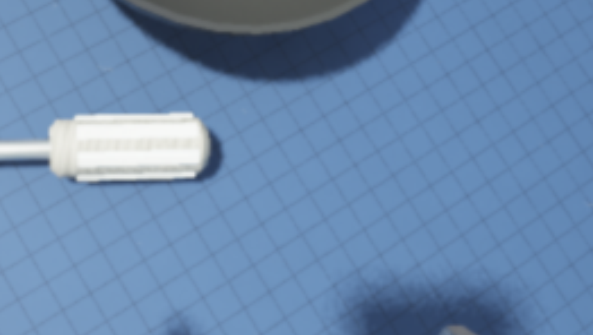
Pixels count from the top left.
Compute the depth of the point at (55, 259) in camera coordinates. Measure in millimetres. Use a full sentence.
From the viewpoint of this photo, the point at (55, 259) is 244 mm away.

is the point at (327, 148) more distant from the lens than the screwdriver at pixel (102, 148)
yep

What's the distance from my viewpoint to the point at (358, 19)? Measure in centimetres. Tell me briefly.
The point at (358, 19) is at a depth of 31.3 cm.

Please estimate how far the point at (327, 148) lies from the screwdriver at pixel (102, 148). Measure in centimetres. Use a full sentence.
The actual distance between the point at (327, 148) and the screwdriver at pixel (102, 148) is close to 10.3 cm.

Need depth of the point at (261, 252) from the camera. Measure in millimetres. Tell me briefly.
The point at (261, 252) is at a depth of 275 mm.

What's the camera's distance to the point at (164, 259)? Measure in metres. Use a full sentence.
Relative to the camera, the point at (164, 259) sits at a depth of 0.260 m.

